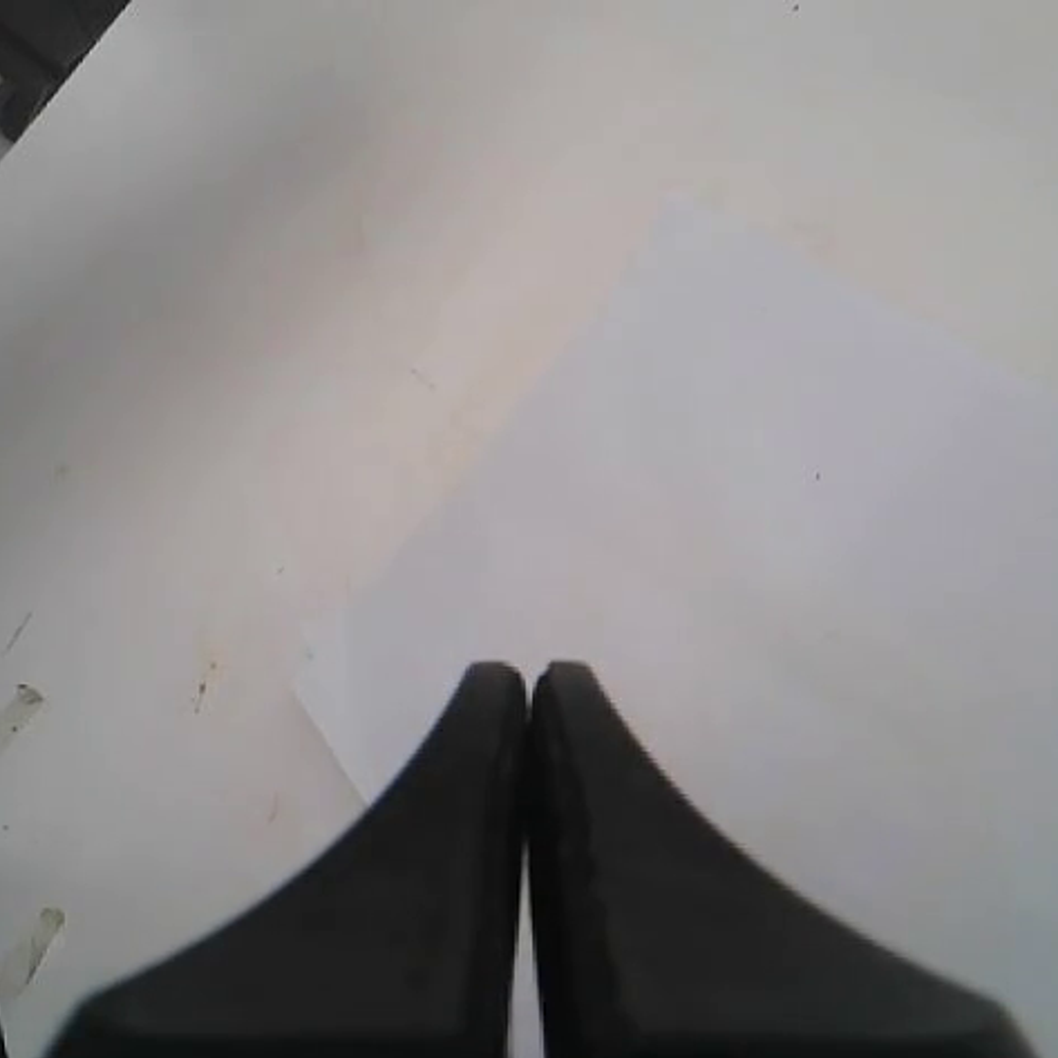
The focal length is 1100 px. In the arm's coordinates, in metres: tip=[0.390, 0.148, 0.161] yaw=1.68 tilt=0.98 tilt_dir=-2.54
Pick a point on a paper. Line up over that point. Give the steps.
Paper: pixel (873, 605)
Where the gripper would land: (968, 938)
Offset right in the image ≈ -0.011 m
Offset up in the image ≈ 0.087 m
Image right, in the arm's axes = (cos(yaw), sin(yaw)) = (cos(1.68), sin(1.68)) = (-0.109, 0.994)
Image up, in the arm's axes = (-sin(yaw), cos(yaw)) = (-0.994, -0.109)
Move = offset right · image right + offset up · image up = -0.011 · (-0.109, 0.994) + 0.087 · (-0.994, -0.109) = (-0.085, -0.020) m
Target = tip + move = (0.390, 0.148) + (-0.085, -0.020) = (0.305, 0.128) m
Length of the move = √((-0.085)² + (-0.020)²) = 0.087 m
Lined up to begin with (within 0.02 m)? 0.087 ≥ 0.02, so no
